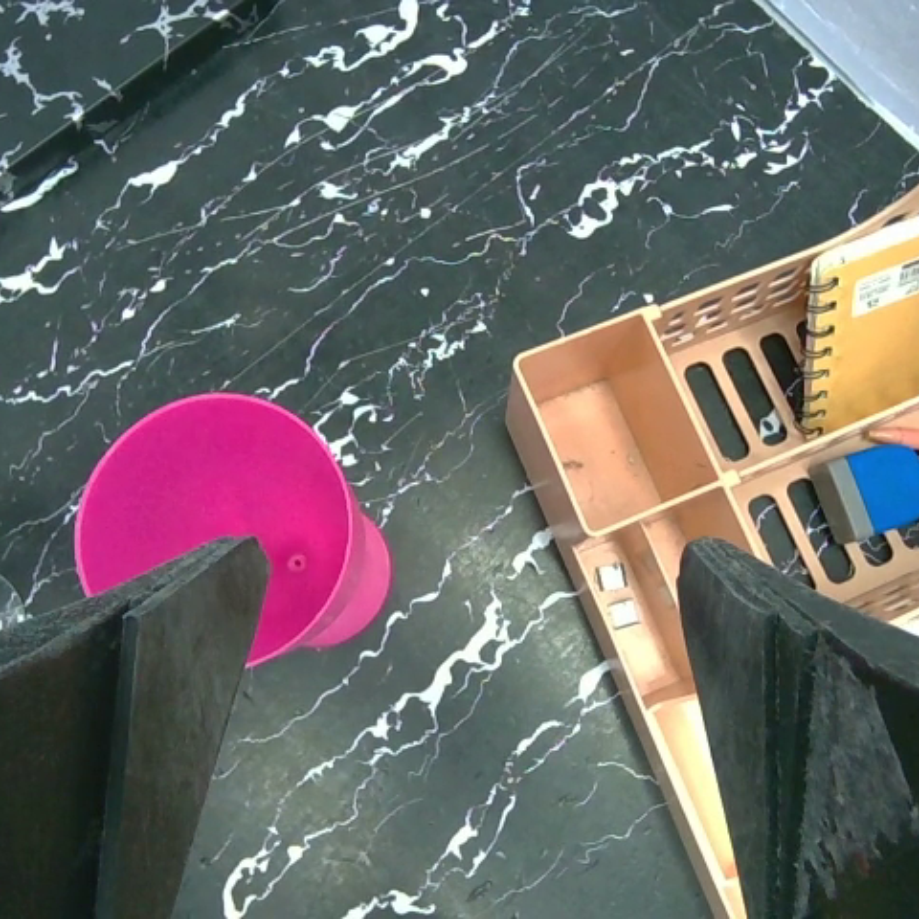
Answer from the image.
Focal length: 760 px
- Which way, left or right, should you tell someone standing behind the camera and facing the same way to turn so the notebook at (879, 288) is straight ahead?
- Right.
- Looking at this photo's reflection in a mirror, which side of the picture is the notebook at (879, 288) on, right or left?
- Left.
- Once the photo is flipped top to bottom, which side of the frame holds the organiser at (659, 439), right or left?
- Right.
- A puck slides from the organiser at (659, 439) horizontally toward the right border of the image. Will it go over the image's central vertical line?
- No.
